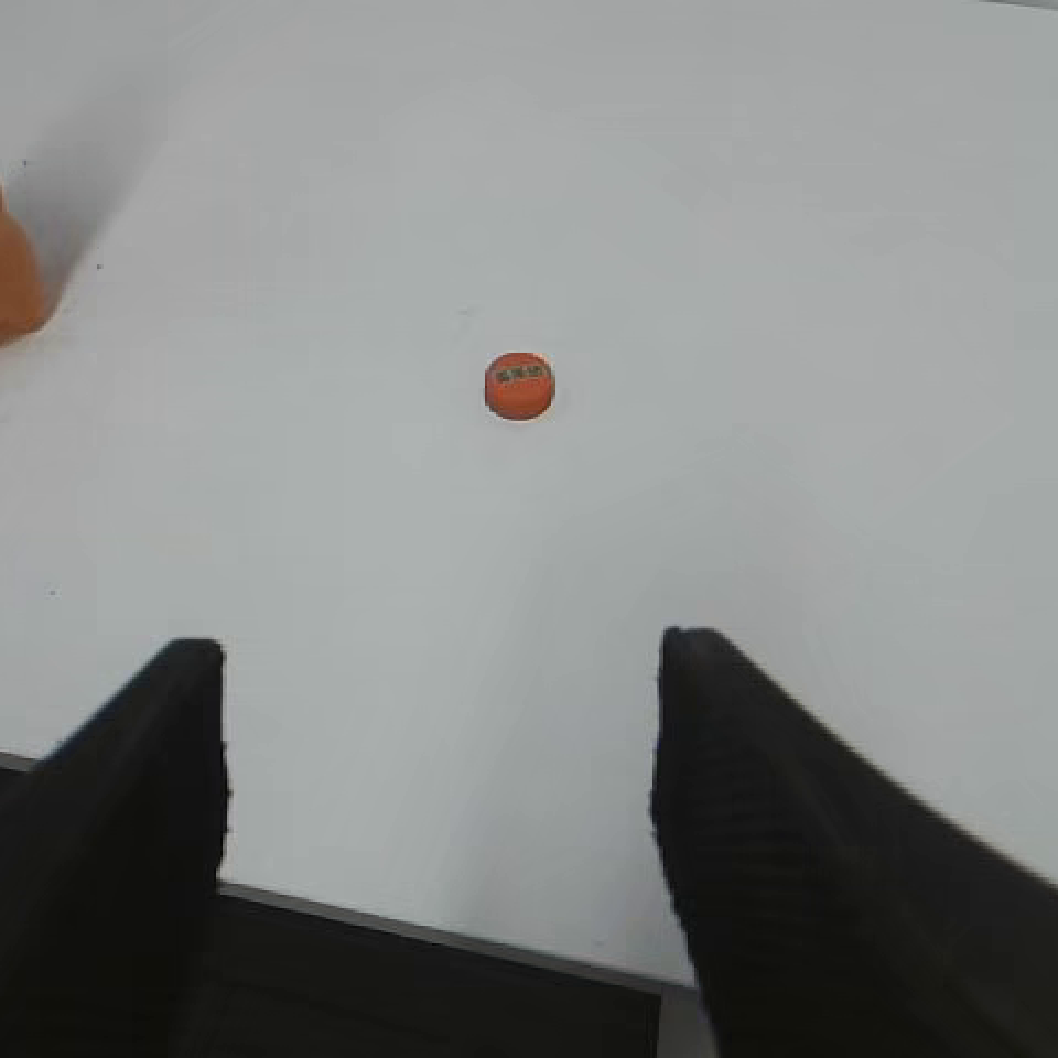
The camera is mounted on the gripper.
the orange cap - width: 28 mm
